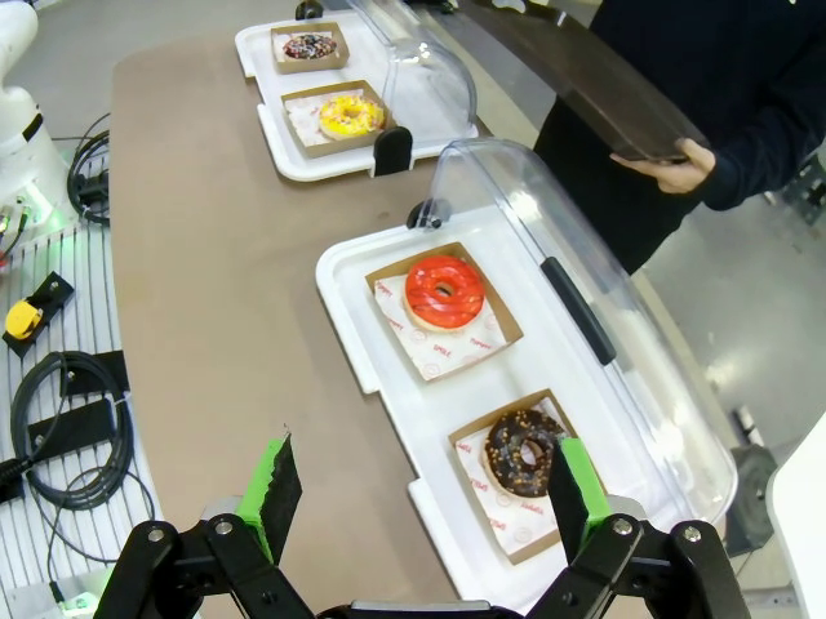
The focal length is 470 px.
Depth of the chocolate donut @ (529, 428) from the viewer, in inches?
The camera is separated from the chocolate donut @ (529, 428) by 17.9 inches.
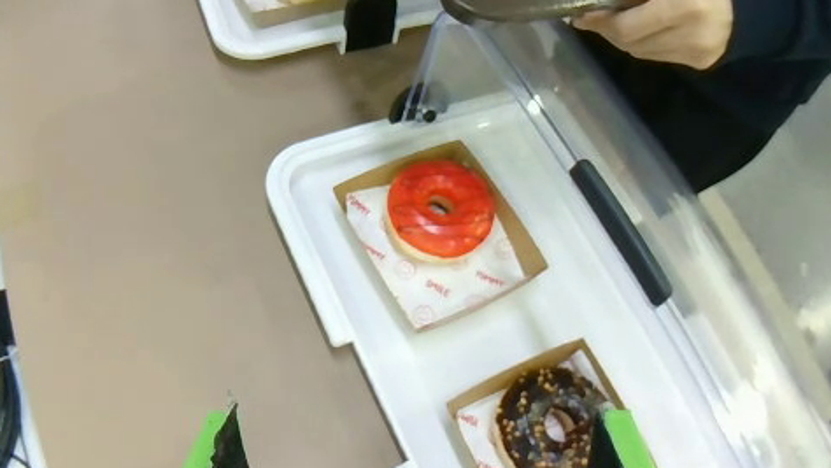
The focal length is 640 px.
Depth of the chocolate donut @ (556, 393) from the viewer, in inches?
The camera is separated from the chocolate donut @ (556, 393) by 18.0 inches.
